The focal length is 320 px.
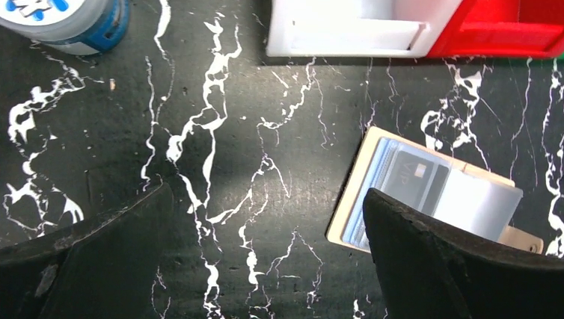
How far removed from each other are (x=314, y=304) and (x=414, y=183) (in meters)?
0.14

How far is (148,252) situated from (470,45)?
258mm

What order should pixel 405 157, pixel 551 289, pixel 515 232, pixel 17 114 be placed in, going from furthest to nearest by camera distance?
1. pixel 515 232
2. pixel 405 157
3. pixel 17 114
4. pixel 551 289

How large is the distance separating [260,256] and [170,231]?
7.6 centimetres

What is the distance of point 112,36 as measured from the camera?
0.21m

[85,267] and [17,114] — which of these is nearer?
[85,267]

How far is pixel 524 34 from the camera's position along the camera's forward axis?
24.4 cm

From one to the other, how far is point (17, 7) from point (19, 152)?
114 millimetres

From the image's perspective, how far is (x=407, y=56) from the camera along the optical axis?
0.795 ft

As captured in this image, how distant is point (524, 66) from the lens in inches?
11.81

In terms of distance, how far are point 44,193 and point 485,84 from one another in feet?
1.23

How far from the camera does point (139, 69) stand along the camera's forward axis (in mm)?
230

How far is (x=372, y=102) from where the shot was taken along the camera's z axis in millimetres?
273

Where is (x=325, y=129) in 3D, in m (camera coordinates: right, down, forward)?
(0.036, -0.025, 0.267)

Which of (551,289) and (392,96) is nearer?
(551,289)

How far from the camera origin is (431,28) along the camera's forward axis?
0.729 ft

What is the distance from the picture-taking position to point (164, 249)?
25.2cm

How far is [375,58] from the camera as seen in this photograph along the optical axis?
0.27 meters

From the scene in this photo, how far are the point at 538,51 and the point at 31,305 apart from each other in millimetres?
343

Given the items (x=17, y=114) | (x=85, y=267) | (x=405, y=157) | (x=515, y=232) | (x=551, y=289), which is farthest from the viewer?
(x=515, y=232)

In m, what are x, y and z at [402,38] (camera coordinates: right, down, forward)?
(0.084, -0.085, 0.227)

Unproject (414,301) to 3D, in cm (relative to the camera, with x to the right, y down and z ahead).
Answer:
(4.0, 4.3, 9.9)

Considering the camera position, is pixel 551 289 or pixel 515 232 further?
pixel 515 232
